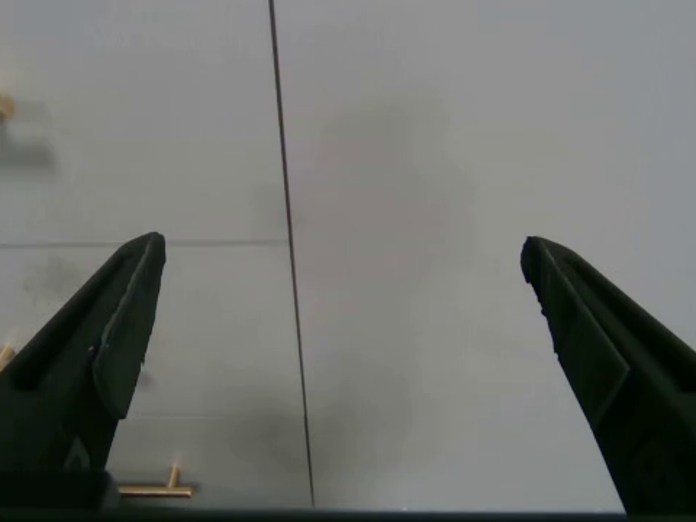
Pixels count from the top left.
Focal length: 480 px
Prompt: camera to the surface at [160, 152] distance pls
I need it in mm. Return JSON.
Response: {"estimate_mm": 238}

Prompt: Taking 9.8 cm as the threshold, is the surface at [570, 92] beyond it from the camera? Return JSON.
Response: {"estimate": true}

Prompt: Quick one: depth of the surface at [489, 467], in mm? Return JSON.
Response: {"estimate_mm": 542}

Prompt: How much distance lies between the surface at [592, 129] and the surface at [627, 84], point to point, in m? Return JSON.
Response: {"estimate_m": 0.024}

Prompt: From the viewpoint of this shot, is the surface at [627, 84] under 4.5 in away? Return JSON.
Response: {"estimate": false}

